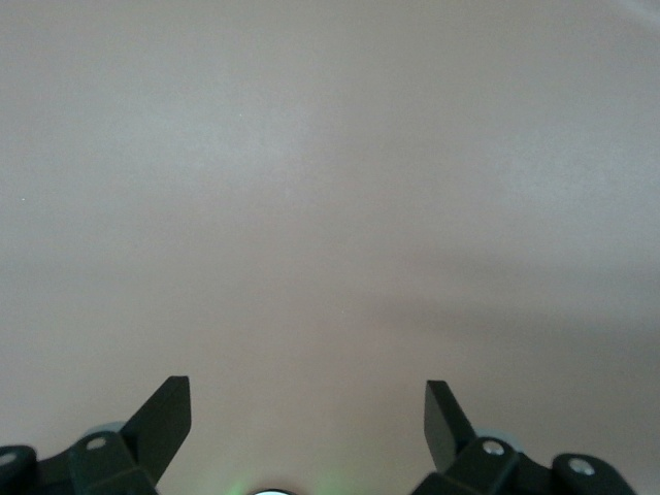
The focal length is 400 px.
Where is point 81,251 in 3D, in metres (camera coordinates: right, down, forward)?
(-0.413, -0.001, 0.652)

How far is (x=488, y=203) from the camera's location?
61.5cm

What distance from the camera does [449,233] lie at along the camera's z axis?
2.045ft

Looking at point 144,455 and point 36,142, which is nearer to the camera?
point 144,455

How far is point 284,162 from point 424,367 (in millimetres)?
399

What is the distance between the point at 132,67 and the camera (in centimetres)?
61.0

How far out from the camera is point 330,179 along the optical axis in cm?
62.1

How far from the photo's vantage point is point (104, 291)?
659mm

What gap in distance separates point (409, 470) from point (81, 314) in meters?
0.61

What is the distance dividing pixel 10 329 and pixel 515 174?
86.6 cm

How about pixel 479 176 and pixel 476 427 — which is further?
pixel 476 427

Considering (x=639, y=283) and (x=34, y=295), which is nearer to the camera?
(x=639, y=283)

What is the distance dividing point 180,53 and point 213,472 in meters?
0.70

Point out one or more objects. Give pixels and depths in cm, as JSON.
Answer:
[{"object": "table", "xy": [307, 418], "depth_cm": 67.4}]

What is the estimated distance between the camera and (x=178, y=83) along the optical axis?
0.61m

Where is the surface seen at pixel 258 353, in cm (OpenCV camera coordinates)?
(-12.4, 16.8, 66.2)

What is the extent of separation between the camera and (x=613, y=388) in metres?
0.64

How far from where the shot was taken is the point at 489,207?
0.62 m
